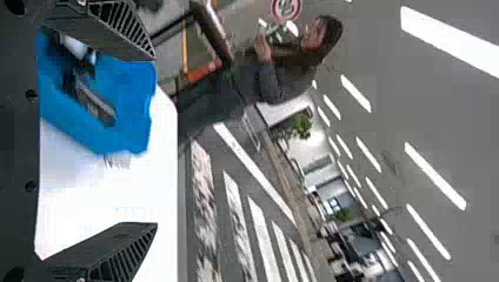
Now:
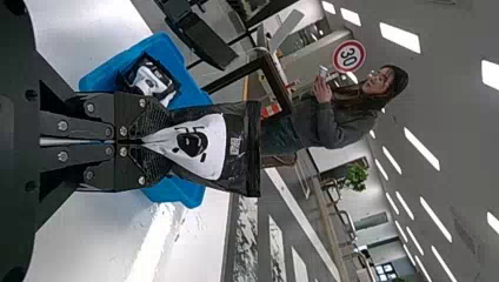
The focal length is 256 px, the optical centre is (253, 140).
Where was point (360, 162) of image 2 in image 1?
[305, 112]
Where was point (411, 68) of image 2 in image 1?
[344, 16]
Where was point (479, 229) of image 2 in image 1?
[399, 156]
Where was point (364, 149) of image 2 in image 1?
[307, 100]
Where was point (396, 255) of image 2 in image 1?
[339, 190]
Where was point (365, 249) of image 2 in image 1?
[314, 190]
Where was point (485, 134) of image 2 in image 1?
[404, 76]
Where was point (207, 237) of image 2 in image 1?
[160, 185]
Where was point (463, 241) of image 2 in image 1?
[388, 168]
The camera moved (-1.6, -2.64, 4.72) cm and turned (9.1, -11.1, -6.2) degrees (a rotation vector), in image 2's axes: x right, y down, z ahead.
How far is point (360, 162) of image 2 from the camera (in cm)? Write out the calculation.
Match in image 1: (305, 112)
Lens distortion: small
With the camera's turn undone = (305, 112) rotated by (-9.1, 11.1, 6.2) degrees = (360, 161)
Shift in y = 161 - 162 = -1 px, too small to triangulate
Estimated depth: about 734.2 cm
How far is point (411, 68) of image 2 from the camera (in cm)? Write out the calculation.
Match in image 1: (344, 16)
Lens distortion: small
With the camera's turn undone = (344, 16) rotated by (-9.1, 11.1, 6.2) degrees = (409, 67)
Shift in x = 409 - 411 = -2 px, too small to triangulate
Estimated depth: about 385.7 cm
